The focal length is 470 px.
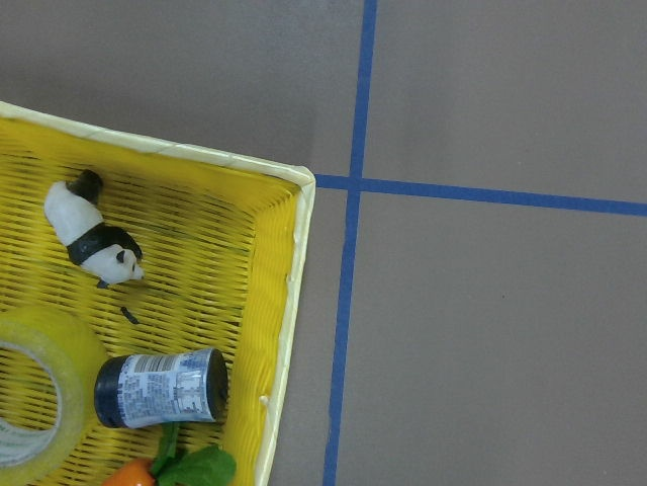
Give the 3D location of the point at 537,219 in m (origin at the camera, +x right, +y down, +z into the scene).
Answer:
(0.168, -0.018, 0.368)

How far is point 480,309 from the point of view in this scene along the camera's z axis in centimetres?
36.7

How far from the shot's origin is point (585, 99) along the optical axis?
0.367 metres

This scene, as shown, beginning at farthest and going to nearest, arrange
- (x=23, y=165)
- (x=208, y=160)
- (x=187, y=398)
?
(x=23, y=165) → (x=187, y=398) → (x=208, y=160)

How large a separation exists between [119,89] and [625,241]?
411mm

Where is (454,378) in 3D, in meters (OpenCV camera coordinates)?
(0.103, 0.108, 0.368)

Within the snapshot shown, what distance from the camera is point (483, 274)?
0.367m

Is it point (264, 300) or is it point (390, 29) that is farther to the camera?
point (390, 29)

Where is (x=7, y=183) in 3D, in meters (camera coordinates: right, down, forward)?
(-0.233, -0.042, 0.343)

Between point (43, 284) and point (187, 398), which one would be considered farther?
point (43, 284)

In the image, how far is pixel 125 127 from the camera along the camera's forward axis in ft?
1.152

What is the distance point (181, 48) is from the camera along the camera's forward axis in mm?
351

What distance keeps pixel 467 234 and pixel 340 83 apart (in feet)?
0.502

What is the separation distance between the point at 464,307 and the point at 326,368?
11.8 cm

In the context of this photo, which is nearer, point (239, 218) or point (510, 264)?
point (239, 218)

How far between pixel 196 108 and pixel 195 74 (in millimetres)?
26

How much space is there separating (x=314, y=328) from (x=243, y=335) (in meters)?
0.056

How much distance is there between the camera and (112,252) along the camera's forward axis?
31.0 centimetres

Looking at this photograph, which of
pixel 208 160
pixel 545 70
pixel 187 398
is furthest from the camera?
pixel 545 70

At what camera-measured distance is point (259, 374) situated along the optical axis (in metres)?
0.309

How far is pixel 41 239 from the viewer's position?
0.346 meters

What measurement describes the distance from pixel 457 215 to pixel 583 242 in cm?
10.5

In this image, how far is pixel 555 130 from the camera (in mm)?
367
